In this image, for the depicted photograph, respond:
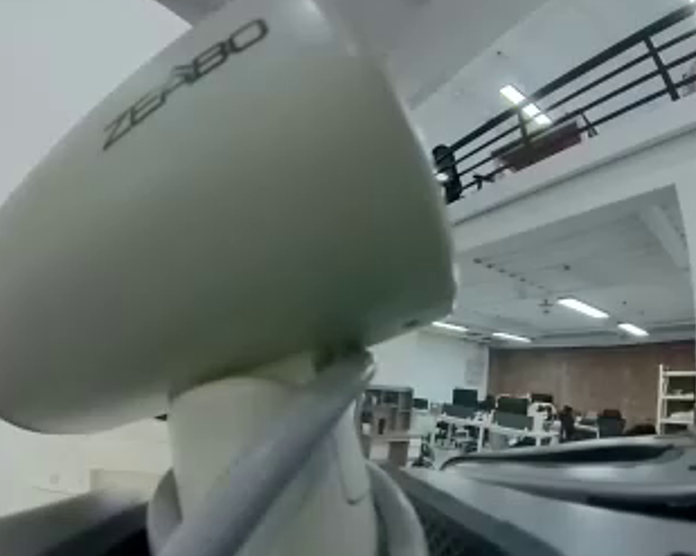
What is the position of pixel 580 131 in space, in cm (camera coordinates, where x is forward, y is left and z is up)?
(248.5, -193.7, 122.1)

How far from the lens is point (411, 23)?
4.116m

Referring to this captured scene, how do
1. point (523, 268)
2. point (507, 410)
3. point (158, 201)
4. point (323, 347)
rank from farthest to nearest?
1. point (507, 410)
2. point (523, 268)
3. point (323, 347)
4. point (158, 201)

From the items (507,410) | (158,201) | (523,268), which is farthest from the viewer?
(507,410)

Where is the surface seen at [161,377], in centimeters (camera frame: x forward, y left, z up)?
(7.8, 4.9, -2.6)

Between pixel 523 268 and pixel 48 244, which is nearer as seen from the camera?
pixel 48 244

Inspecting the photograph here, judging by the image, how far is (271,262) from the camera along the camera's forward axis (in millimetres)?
66

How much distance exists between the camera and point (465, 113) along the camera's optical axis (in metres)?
4.873

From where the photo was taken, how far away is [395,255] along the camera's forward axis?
0.231 feet

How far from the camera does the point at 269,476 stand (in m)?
0.057

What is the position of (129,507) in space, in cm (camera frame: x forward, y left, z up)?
(6.3, 5.4, -5.8)

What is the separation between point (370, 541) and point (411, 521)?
0.038 ft

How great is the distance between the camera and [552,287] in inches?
160.68

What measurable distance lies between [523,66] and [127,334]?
596.8cm

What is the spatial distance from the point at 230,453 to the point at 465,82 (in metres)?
5.761

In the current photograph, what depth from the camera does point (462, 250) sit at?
314.3 cm

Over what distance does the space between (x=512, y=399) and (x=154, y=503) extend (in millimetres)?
5886

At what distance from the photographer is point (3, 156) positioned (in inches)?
27.67

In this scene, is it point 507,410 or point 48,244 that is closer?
point 48,244

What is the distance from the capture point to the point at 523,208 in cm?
256.3

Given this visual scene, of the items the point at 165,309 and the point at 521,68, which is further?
the point at 521,68

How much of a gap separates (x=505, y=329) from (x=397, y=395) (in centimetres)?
292.2

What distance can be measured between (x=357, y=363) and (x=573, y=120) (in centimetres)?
343.0
